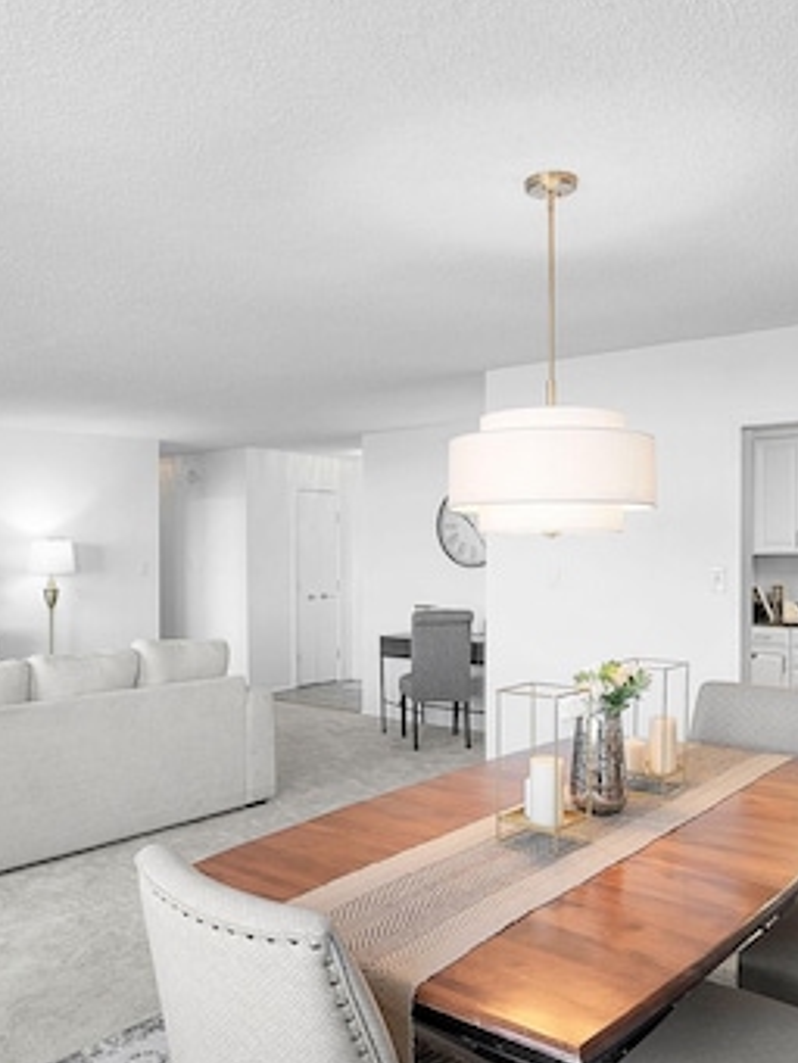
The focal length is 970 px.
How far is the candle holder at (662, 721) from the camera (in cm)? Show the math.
Opposite edges: (662, 657), (653, 781)
Physical span ≈ 36.0 cm
Apparent span = √((662 - 653)² + (781 - 657)²) = 124 px
Distance = focal length × physical span / apparent span = 970 × 36.0 / 124 = 281.6 cm
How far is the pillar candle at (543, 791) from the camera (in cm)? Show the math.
Opposite edges: (543, 754), (543, 828)
Physical span ≈ 17.2 cm
Apparent span = 828 - 754 = 74 px
Distance = focal length × physical span / apparent span = 970 × 17.2 / 74 = 225.5 cm
